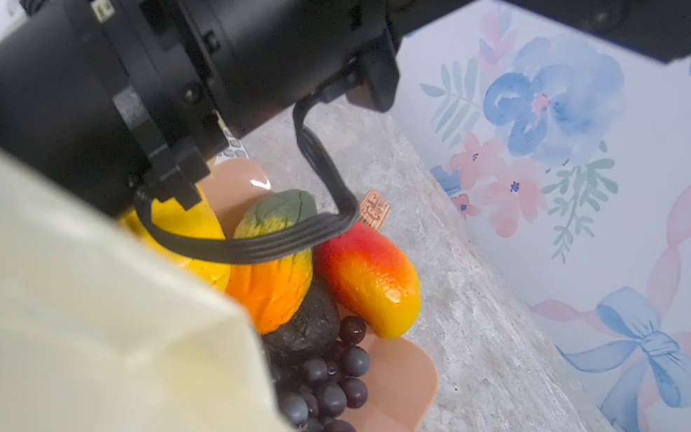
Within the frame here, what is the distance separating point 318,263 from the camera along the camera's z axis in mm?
320

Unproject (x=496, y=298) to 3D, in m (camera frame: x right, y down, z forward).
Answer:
(0.172, 0.099, 0.633)

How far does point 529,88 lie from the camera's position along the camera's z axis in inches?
28.75

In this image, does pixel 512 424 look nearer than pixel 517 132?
Yes

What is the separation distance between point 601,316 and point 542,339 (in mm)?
89

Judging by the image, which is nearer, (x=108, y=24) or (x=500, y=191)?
(x=108, y=24)

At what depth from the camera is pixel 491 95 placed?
756mm

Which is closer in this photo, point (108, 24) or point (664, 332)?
point (108, 24)

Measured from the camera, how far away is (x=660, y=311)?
0.658 metres

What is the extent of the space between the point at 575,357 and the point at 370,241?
0.501 meters

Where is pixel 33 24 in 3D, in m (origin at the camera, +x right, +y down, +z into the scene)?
(-0.079, -0.047, 0.112)

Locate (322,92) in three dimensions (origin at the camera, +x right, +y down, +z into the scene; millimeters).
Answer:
(-9, -32, 146)

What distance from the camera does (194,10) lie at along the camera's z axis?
4.57 inches

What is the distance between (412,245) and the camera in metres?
0.575

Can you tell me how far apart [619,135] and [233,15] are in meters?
0.651

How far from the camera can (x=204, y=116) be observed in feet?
0.416

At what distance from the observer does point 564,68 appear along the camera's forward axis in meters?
0.710

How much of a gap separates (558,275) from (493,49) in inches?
11.69

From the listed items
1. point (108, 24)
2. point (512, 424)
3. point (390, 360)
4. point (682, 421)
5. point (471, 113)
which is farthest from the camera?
point (471, 113)

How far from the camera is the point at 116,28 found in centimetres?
11.4

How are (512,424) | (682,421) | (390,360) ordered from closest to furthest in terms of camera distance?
(390,360), (512,424), (682,421)

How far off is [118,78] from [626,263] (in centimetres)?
68.5

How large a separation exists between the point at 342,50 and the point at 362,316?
0.684 ft
